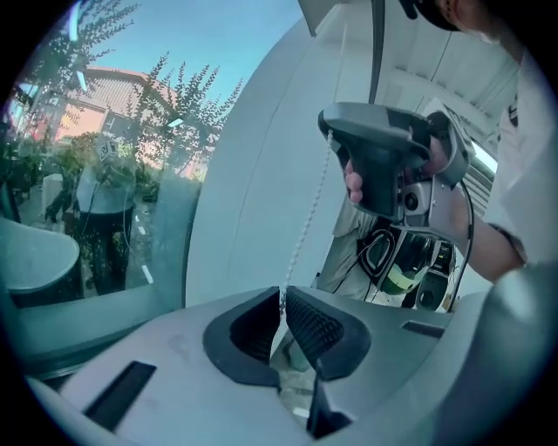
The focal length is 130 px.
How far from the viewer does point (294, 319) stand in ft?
0.282

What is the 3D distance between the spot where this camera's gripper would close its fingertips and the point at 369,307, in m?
0.066

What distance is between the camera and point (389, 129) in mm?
76

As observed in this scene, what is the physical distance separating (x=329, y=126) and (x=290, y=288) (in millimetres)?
139

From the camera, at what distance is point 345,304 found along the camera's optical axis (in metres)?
0.067

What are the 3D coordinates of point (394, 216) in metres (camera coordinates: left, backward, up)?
(-0.124, -0.118, 0.006)

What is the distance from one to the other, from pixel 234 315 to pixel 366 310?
73mm

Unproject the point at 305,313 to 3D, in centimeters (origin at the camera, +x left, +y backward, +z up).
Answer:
(-1.6, -7.5, -6.0)

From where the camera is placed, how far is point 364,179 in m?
0.113

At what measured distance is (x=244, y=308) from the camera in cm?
6.6

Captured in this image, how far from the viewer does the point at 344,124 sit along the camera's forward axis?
0.088m

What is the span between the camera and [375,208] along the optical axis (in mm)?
125

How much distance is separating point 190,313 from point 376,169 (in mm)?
183

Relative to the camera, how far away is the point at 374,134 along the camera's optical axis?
84 mm

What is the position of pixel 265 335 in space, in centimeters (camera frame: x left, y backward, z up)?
(1.1, -7.6, -8.2)

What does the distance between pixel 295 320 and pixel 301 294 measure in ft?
0.077

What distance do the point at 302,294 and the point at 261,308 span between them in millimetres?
30

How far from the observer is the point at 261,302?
7.5cm

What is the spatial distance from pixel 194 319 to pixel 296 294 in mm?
66
